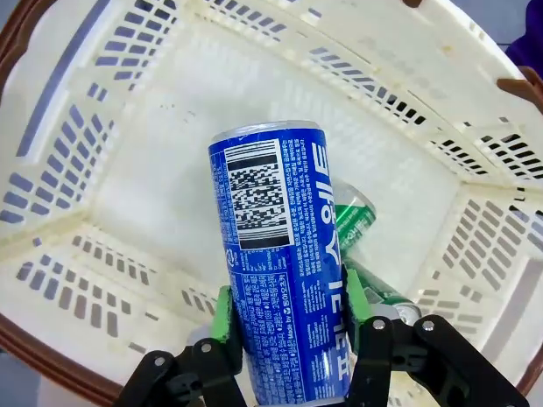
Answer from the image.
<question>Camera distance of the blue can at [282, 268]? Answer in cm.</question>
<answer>11.3 centimeters.</answer>
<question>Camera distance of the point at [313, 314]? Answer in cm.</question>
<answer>11.4 centimeters.</answer>
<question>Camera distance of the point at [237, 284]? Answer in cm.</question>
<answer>12.1 centimeters.</answer>
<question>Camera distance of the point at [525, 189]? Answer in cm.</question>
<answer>24.3 centimeters.</answer>
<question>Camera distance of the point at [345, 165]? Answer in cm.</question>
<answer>31.9 centimeters.</answer>
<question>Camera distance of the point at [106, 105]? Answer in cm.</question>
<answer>21.9 centimeters.</answer>
